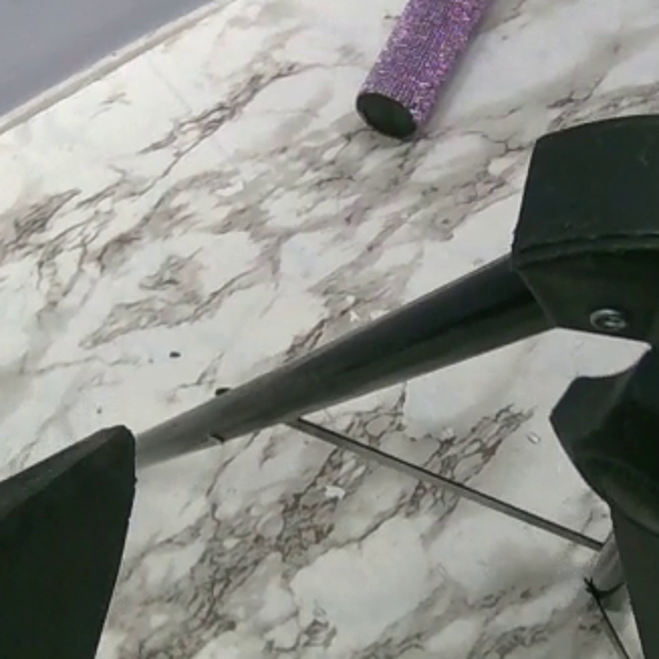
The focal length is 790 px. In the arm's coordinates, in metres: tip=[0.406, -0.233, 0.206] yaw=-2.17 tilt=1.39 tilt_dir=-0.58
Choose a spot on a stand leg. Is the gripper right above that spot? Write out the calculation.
Stand leg: pixel (486, 311)
Where the gripper would land: (445, 631)
Error right in the image ≈ 0.023 m
Error up in the image ≈ 0.009 m
Image right, in the arm's axes = (cos(yaw), sin(yaw)) = (cos(-2.17), sin(-2.17)) = (-0.564, -0.826)
Image up, in the arm's axes = (-sin(yaw), cos(yaw)) = (0.826, -0.564)
Move = error right × image right + error up × image up = 0.023 × (-0.564, -0.826) + 0.009 × (0.826, -0.564) = (-0.006, -0.024) m
Goal = tip + move = (0.406, -0.233) + (-0.006, -0.024) = (0.400, -0.257) m
Length of the move = √((-0.006)² + (-0.024)²) = 0.025 m
Lined up (within 0.02 m)? 0.025 ≥ 0.02, so no
